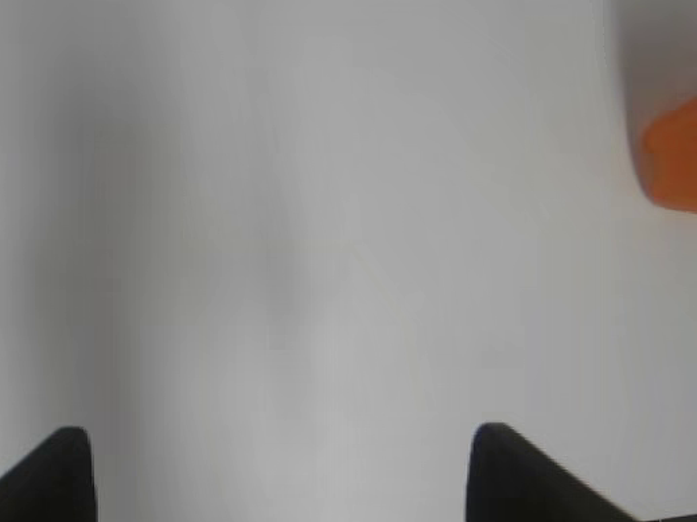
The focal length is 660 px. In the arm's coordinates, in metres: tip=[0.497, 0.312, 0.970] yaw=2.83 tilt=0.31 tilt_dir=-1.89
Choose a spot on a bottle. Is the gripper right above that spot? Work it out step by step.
Bottle: pixel (670, 158)
Where the gripper would land: (272, 332)
Offset right in the image ≈ 0.178 m
Offset up in the image ≈ 0.083 m
Image right, in the arm's axes = (cos(yaw), sin(yaw)) = (cos(2.83), sin(2.83)) = (-0.952, 0.307)
Image up, in the arm's axes = (-sin(yaw), cos(yaw)) = (-0.307, -0.952)
Move = offset right * image right + offset up * image up = 0.178 * (-0.952, 0.307) + 0.083 * (-0.307, -0.952) = (-0.195, -0.024) m
Target = tip + move = (0.497, 0.312) + (-0.195, -0.024) = (0.302, 0.288) m
Distance to move = sqrt((-0.195)^2 + (-0.024)^2) = 0.196 m
Lined up (within 0.02 m)? 0.196 >= 0.02, so no
